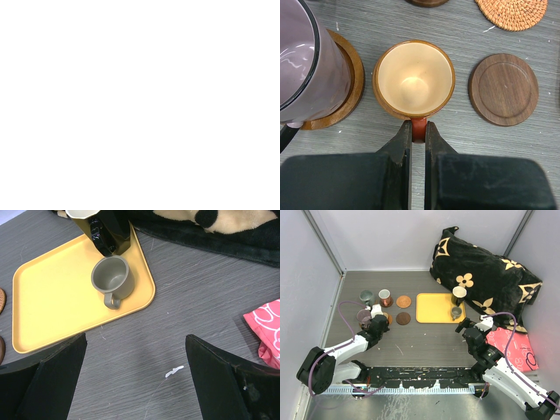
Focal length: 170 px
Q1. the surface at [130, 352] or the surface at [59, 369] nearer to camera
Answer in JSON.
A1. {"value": "surface at [59, 369]"}

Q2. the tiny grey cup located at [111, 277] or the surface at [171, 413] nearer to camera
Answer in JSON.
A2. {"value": "surface at [171, 413]"}

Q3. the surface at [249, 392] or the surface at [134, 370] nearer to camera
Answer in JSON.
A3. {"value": "surface at [249, 392]"}

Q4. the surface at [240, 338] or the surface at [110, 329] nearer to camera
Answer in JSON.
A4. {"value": "surface at [240, 338]"}

